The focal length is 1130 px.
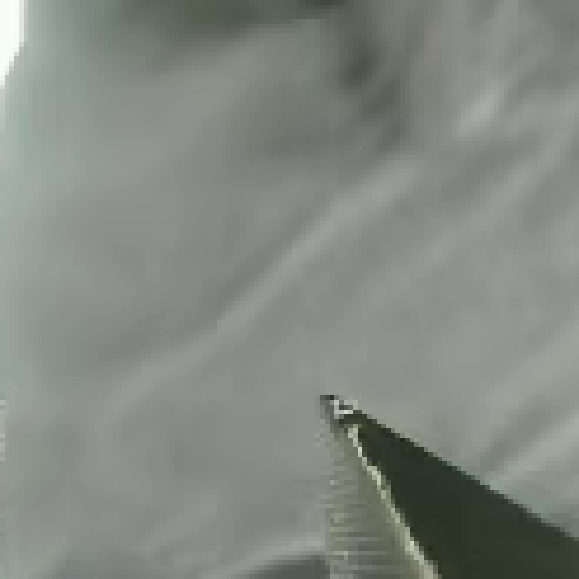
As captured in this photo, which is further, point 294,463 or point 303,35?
point 294,463

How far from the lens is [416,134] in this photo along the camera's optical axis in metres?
0.27

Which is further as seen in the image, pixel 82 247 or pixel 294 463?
pixel 294 463

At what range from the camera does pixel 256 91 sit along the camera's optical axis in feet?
0.77

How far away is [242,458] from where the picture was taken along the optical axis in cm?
32.1

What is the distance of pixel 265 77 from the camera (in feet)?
0.76

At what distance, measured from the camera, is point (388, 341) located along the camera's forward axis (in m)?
0.32

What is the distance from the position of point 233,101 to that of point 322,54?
0.02m

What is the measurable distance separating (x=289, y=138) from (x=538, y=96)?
6.8cm

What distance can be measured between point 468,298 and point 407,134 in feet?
0.23

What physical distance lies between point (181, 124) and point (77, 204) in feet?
0.09

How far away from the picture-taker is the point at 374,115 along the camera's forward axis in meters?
0.26

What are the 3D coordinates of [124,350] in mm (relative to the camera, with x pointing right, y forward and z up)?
(-39, 270, -15)

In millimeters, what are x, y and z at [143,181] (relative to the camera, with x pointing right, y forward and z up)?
(-31, 236, 23)

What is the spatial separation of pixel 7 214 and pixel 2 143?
0.02 meters

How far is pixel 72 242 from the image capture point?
23.7cm

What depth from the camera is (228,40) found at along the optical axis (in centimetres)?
22.2

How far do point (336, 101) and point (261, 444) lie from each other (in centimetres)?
11.4

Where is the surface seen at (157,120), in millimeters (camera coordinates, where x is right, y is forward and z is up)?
(-26, 226, 34)

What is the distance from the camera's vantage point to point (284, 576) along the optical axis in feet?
1.18
